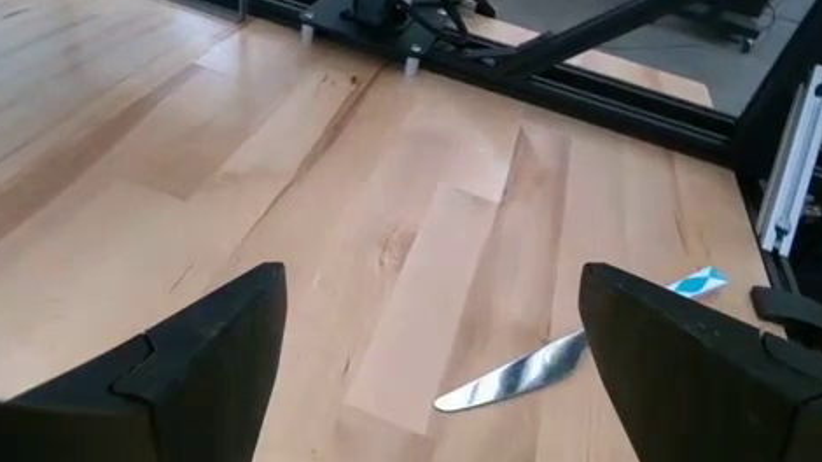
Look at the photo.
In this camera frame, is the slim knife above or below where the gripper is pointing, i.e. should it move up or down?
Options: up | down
down

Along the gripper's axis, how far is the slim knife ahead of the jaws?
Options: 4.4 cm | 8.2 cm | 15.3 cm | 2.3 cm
15.3 cm

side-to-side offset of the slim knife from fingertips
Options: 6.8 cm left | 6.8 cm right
6.8 cm right

